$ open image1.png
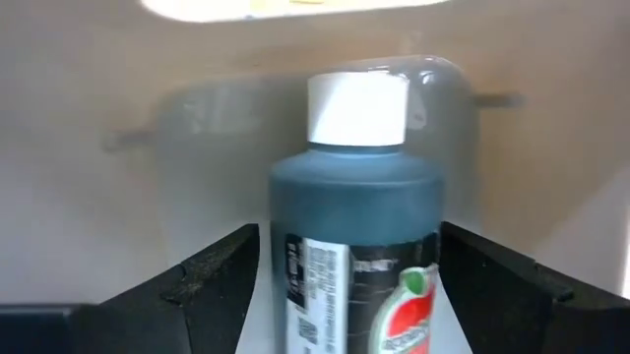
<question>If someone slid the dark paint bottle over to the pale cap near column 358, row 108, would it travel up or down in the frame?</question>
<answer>up</answer>
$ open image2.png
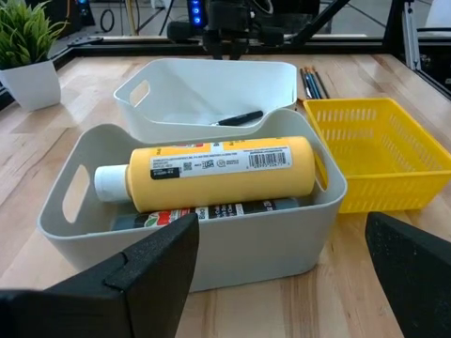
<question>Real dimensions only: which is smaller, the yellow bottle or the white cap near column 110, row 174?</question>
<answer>the white cap</answer>
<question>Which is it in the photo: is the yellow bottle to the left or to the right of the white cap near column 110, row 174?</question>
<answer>right</answer>
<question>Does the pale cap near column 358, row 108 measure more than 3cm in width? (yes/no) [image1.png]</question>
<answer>no</answer>
